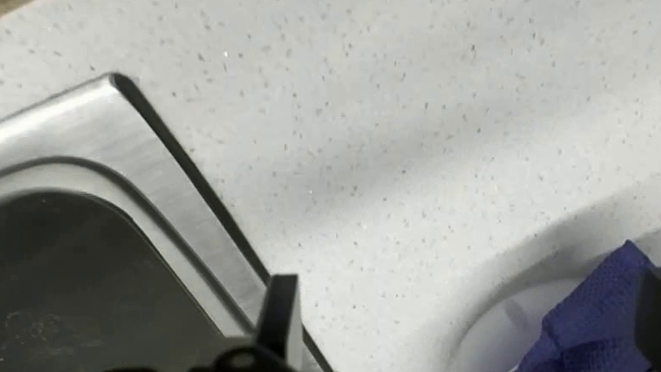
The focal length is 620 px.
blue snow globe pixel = not in frame
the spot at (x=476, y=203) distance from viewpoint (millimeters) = 418
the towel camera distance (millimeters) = 370
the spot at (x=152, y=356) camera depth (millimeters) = 449
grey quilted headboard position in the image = grey quilted headboard not visible
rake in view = no
